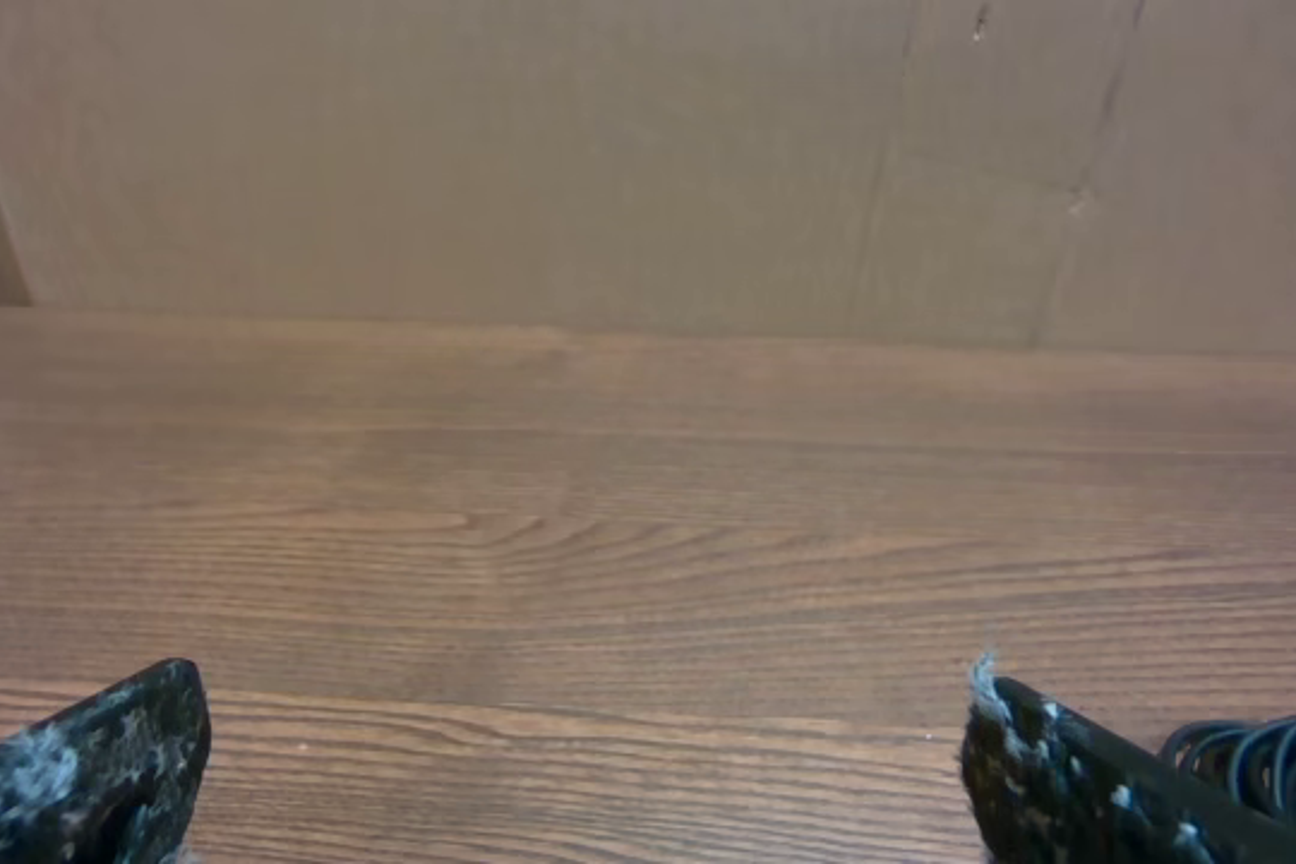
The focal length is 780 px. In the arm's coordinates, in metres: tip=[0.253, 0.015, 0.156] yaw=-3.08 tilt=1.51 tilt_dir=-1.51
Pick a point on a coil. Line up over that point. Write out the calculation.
Coil: pixel (1287, 764)
Going straight down, the gripper lands: below the picture
Offset right in the picture ~ 0.245 m
Offset up in the picture ~ 0.113 m
Picture right, in the arm's axes = (cos(yaw), sin(yaw)) = (cos(-3.08), sin(-3.08)) = (-0.998, -0.062)
Picture up, in the arm's axes = (-sin(yaw), cos(yaw)) = (0.062, -0.998)
Move = offset right * picture right + offset up * picture up = 0.245 * (-0.998, -0.062) + 0.113 * (0.062, -0.998) = (-0.238, -0.128) m
Target = tip + move = (0.253, 0.015) + (-0.238, -0.128) = (0.015, -0.113) m
Distance to move = sqrt((-0.238)**2 + (-0.128)**2) = 0.270 m
Lined up before the move (within 0.02 m)? 0.270 >= 0.02, so no
